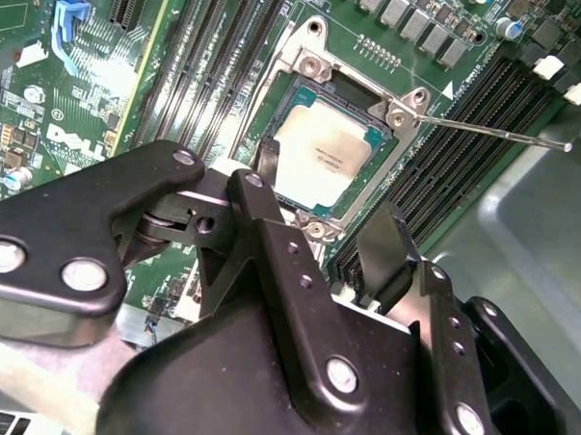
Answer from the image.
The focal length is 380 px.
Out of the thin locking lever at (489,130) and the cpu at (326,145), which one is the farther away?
the cpu
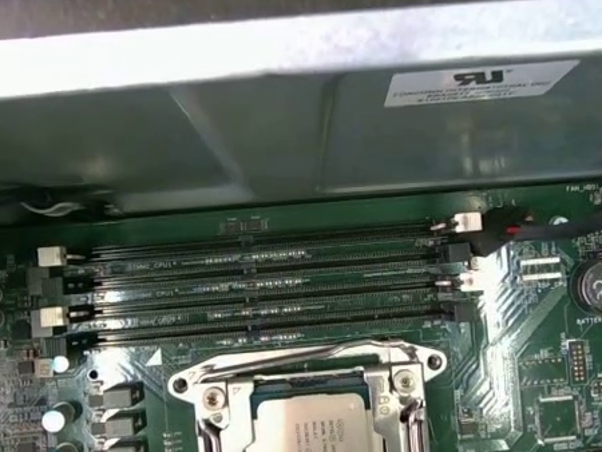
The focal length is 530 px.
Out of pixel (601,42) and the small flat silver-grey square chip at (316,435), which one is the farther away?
the small flat silver-grey square chip at (316,435)
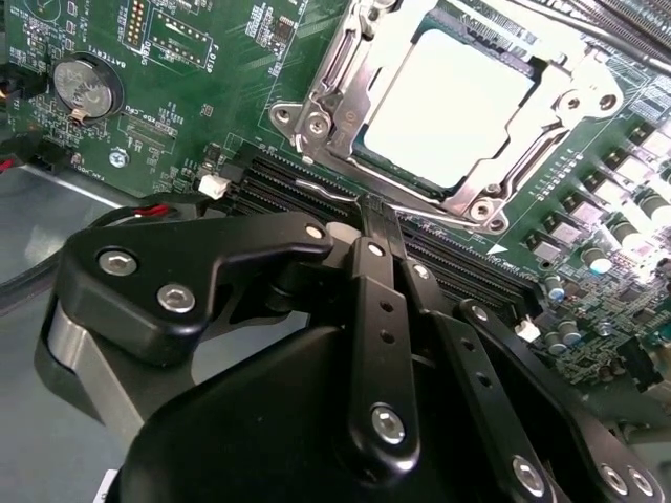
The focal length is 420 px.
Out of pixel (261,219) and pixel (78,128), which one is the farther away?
pixel (78,128)
